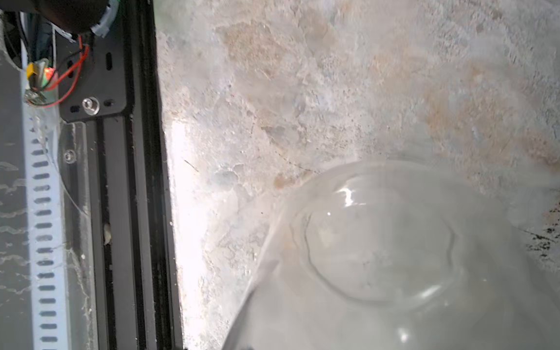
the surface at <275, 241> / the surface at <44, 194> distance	0.217 m
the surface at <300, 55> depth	0.275 m
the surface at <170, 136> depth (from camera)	0.272 m
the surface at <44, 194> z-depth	0.269 m
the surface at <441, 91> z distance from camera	0.270 m
